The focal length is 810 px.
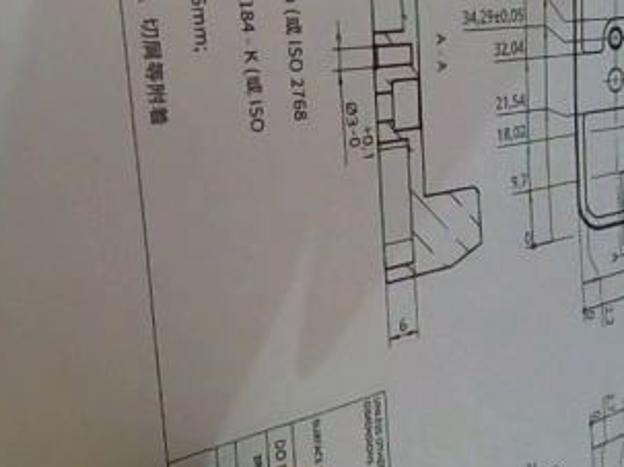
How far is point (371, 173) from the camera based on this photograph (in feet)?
0.34

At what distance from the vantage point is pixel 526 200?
121mm

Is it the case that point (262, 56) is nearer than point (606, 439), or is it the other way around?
point (262, 56)

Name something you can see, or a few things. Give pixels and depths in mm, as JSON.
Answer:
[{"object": "white printed sheet", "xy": [410, 68], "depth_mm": 108}]

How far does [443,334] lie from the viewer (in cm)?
11.4

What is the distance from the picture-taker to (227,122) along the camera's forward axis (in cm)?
9.3

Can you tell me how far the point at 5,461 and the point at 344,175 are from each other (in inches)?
2.05

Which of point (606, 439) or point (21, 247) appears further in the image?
point (606, 439)

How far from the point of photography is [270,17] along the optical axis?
0.313 ft

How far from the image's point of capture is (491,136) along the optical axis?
11.7cm

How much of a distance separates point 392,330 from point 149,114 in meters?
0.04

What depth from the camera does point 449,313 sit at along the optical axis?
114 millimetres

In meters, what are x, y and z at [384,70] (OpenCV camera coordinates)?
(0.009, -0.021, 0.105)

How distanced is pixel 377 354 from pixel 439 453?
0.02 m

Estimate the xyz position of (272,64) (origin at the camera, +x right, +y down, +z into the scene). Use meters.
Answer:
(-0.005, -0.020, 0.096)

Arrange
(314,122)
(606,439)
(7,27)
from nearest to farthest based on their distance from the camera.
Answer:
(7,27), (314,122), (606,439)

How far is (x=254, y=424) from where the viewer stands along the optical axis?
0.321ft
